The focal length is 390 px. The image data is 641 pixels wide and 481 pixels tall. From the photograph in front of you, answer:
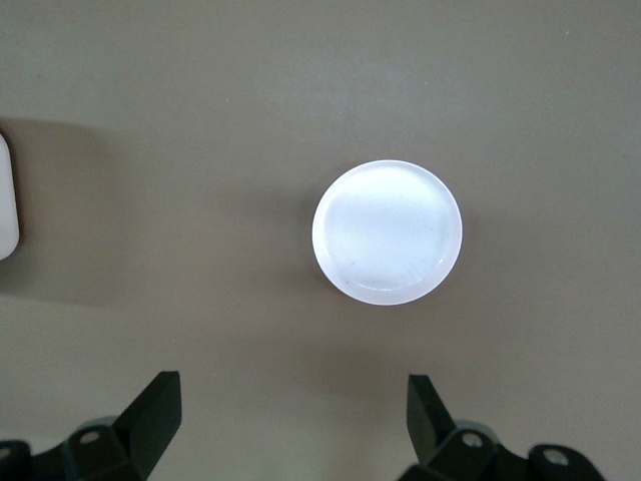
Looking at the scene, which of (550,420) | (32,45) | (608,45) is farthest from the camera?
(550,420)

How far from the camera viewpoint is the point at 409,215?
19.14 inches

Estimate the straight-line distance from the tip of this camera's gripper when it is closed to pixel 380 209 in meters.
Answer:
0.35

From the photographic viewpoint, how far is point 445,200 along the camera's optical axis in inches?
18.62

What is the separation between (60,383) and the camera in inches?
23.72

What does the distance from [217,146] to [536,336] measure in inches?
19.13

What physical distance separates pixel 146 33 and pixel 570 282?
61.5 centimetres

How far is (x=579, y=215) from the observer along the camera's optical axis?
47.2cm

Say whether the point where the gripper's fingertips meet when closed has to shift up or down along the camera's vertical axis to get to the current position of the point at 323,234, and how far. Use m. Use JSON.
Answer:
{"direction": "up", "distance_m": 0.069}

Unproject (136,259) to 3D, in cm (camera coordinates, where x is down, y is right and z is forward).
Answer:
(2.4, -26.1, 54.1)

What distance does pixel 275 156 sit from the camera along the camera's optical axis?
491 mm

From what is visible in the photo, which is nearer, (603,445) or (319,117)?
(319,117)

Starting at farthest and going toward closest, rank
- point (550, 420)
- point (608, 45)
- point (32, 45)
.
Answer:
point (550, 420), point (32, 45), point (608, 45)

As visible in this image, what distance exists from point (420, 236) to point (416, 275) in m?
0.05

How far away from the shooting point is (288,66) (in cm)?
46.5

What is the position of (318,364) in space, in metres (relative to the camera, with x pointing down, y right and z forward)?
(0.174, -0.006, 0.552)

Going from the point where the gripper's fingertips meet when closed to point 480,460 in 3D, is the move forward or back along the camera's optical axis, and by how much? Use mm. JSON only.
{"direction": "back", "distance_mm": 67}

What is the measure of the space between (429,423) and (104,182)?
536mm

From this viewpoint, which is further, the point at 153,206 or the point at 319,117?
the point at 153,206

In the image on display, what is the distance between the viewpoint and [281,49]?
0.46 meters

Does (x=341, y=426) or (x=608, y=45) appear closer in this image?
(x=608, y=45)

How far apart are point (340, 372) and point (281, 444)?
15.5 cm

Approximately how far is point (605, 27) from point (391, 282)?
374mm

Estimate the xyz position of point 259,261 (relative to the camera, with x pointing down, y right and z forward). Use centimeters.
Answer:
(2.6, -8.5, 52.5)

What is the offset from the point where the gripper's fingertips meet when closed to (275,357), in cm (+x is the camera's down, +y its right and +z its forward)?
(10.6, -5.7, 39.2)

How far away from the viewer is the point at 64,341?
1.916 feet

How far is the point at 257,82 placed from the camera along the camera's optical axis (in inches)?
18.59
